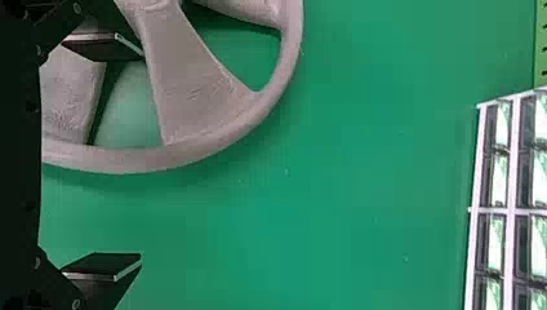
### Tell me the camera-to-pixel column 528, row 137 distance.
~35.1 centimeters.

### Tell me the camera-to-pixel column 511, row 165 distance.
~35.7 centimeters.

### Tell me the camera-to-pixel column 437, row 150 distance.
~38.5 centimeters.

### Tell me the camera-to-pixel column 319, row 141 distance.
~31.4 centimeters.

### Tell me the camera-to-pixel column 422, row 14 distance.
~41.3 centimeters.

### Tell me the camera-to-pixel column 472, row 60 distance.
~44.4 centimeters.

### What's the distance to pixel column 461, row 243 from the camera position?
~37.8 centimeters.

